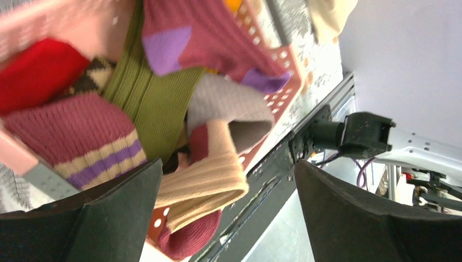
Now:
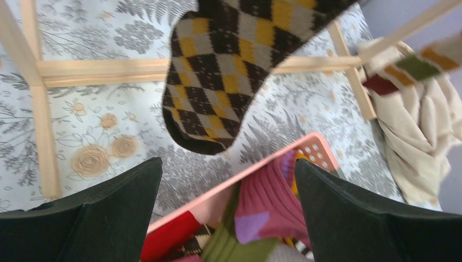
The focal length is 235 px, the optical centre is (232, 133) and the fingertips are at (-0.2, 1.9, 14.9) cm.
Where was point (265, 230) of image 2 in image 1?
[187, 55]
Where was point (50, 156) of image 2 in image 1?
out of view
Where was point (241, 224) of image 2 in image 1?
[153, 46]
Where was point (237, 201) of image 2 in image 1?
[142, 16]
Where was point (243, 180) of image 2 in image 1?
out of view
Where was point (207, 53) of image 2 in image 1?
out of view
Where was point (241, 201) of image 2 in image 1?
[149, 13]
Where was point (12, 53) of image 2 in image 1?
out of view
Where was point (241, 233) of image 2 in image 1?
[156, 60]
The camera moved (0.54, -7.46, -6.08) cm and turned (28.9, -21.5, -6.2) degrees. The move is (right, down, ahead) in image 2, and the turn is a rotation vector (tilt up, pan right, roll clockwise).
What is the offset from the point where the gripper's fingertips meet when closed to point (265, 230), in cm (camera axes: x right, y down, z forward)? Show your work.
In image 1: (187, 55)
Lens distortion: small
Corrected for the turn = (187, 55) rotated by (-28.9, 21.5, 6.2) degrees = (280, 178)
Disparity in y = 178 - 230 = -52 px
Pixels from centre = 178 - 133 = 45 px
Depth = (focal length * move down - pixels from centre * move ahead) / disparity = (235 * (-7.46) - 45 * (-6.08)) / (-52) = (-1753.1 - (-273.6)) / (-52) = -1479.5 / (-52) = 28.5 cm
Right of the camera = (x - centre x) * depth / focal length = (265 - 232) * 28.5 / 235 = 4.0 cm
Down from the camera = (y - centre y) * depth / focal length = (230 - 133) * 28.5 / 235 = 11.8 cm
From the fingertips = (right, down, depth) - fingertips = (4.0, 11.8, 28.5) - (-0.2, 1.9, 14.9) = (4.2, 9.9, 13.6) cm
Is that point where the fingertips would close? no
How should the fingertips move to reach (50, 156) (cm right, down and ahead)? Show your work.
In image 1: out of view, so can't triangulate
Depth by eye ≈ 24.8 cm
Right of the camera ≈ -19.5 cm
Down from the camera ≈ 2.5 cm
From the fingertips = (right, down, depth) - fingertips = (-19.5, 2.5, 24.8) - (-0.2, 1.9, 14.9) = (-19.3, 0.6, 9.9) cm
Is that point where the fingertips would close? no
